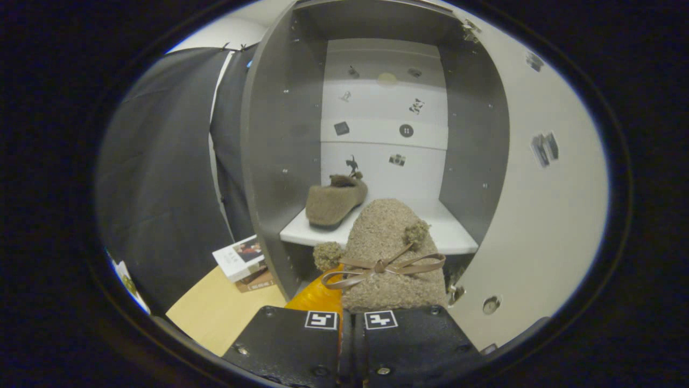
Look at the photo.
Question: Which is closer to where the photo was taken from, point (316, 125) or the white shelf seen at (449, 231)?
A) the white shelf seen at (449, 231)
B) point (316, 125)
Answer: A

Question: Find out if point (461, 182) is farther than 20 cm from the camera
A) Yes
B) No
Answer: A

Question: Please identify which of point (460, 163) and point (407, 165) is nearest the camera.
A) point (460, 163)
B) point (407, 165)
Answer: A

Question: What's the straight distance from the white shelf seen at (449, 231) over to point (461, 182)?
A) 29.9 cm
B) 13.7 cm
Answer: B

Question: What is the direct line distance between point (460, 163) and point (407, 165)?
A) 35.5 cm
B) 10.0 cm
C) 23.2 cm
D) 15.2 cm
Answer: D

Question: Which is at a greater distance from the camera, point (342, 240) or point (311, 224)?
A) point (342, 240)
B) point (311, 224)
Answer: B

